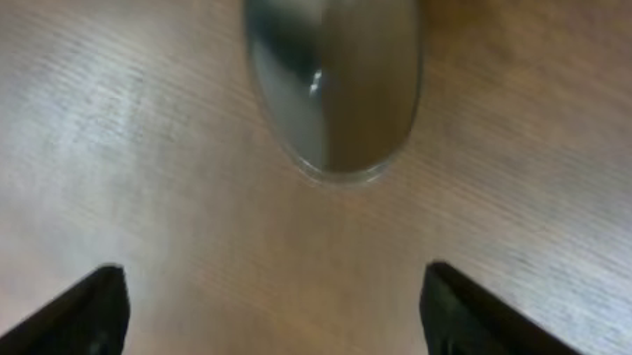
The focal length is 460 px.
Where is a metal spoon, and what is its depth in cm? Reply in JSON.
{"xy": [330, 4], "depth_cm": 10.5}
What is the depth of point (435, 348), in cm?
8.8
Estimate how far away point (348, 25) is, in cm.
10.5
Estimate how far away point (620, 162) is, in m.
0.10
